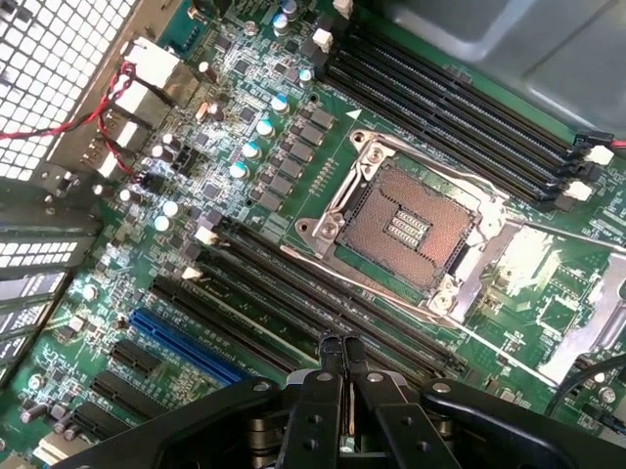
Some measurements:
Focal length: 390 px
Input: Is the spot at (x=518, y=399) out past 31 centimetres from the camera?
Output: no
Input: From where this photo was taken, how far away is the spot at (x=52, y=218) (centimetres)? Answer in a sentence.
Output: In this image, the depth of the spot at (x=52, y=218) is roughly 18.3 centimetres.
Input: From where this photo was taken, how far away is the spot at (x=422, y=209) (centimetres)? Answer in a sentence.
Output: From the lens, the spot at (x=422, y=209) is about 20.1 centimetres away.
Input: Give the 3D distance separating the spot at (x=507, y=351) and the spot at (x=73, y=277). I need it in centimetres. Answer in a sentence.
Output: The segment joining the spot at (x=507, y=351) and the spot at (x=73, y=277) has a length of 24.0 centimetres.
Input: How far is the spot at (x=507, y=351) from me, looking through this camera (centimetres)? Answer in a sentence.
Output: From the viewpoint of this photo, the spot at (x=507, y=351) is 20.1 centimetres away.
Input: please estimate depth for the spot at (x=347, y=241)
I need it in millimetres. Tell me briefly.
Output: The depth of the spot at (x=347, y=241) is 202 millimetres.
